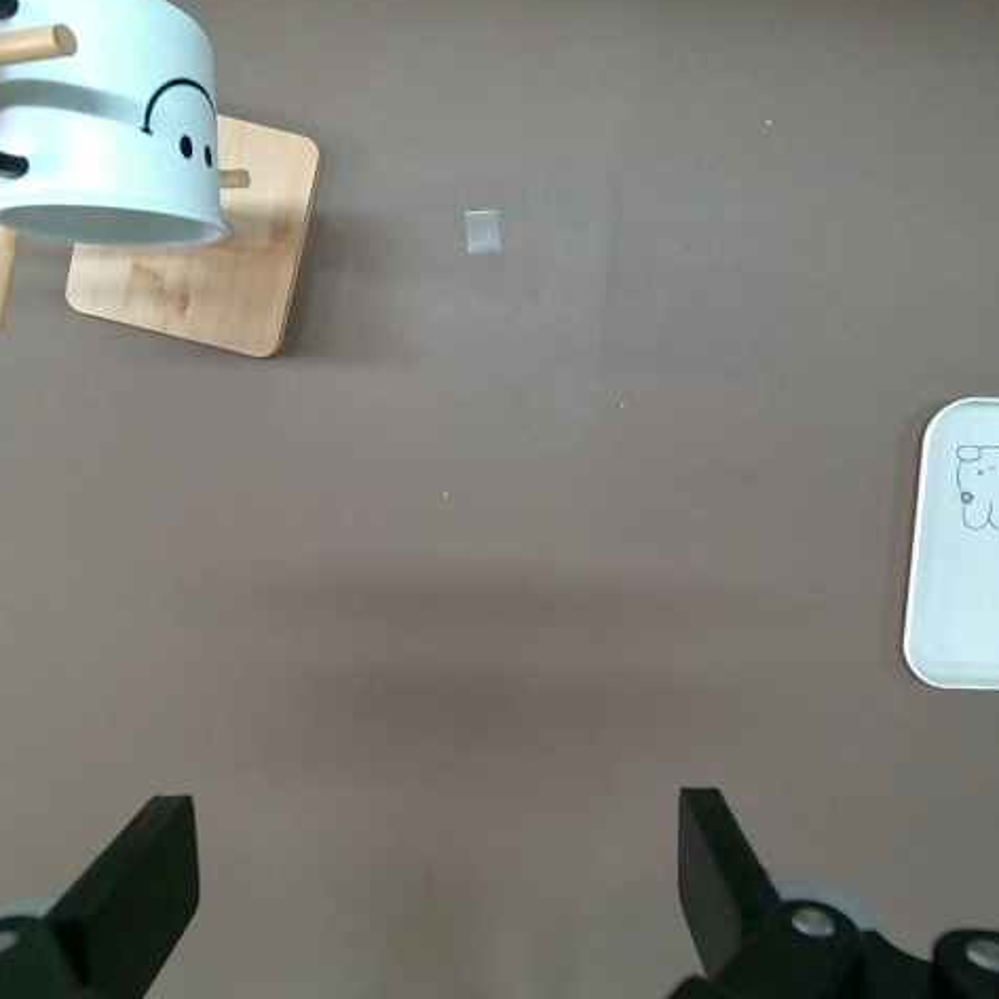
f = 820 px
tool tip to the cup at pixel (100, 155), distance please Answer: around 0.284 m
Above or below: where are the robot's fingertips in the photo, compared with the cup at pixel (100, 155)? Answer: below
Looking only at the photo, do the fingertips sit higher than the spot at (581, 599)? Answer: no
